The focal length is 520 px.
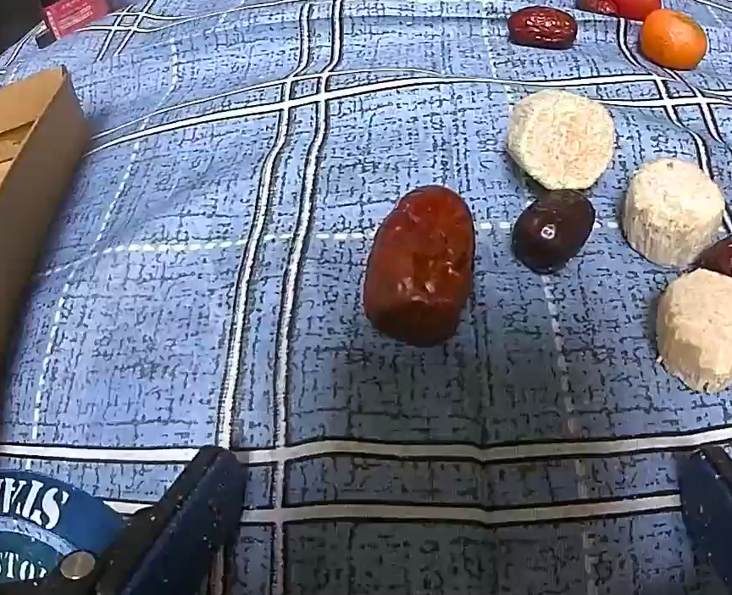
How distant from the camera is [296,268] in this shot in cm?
15.1

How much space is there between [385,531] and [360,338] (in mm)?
50

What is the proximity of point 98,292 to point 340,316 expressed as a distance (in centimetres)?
8.7

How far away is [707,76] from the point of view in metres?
0.186

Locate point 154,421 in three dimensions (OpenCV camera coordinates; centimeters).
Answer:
(-5.7, 3.2, 12.9)

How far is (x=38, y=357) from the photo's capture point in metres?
0.148

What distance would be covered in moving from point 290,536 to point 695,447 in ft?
0.317

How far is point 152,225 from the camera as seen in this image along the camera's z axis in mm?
174

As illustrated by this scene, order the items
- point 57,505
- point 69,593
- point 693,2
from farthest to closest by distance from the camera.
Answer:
point 693,2 > point 57,505 > point 69,593

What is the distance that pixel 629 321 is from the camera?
12.5 centimetres

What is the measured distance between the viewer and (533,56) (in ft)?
0.666

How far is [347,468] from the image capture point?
0.373 feet

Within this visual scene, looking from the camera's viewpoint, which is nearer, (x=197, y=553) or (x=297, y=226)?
(x=197, y=553)

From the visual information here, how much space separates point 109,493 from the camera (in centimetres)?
11.8

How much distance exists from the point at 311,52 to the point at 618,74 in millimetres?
141

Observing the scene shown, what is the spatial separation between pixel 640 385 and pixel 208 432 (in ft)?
0.356

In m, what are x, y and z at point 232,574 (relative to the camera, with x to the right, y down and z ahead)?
(-0.032, 0.061, 0.103)

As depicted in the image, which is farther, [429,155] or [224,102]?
[224,102]

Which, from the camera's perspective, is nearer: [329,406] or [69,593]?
[69,593]

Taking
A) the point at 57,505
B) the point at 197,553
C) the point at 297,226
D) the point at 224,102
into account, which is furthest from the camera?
the point at 224,102

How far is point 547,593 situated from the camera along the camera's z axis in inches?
3.55

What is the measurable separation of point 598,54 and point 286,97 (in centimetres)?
14.3

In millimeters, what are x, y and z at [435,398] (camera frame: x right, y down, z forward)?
(16, 24, 121)
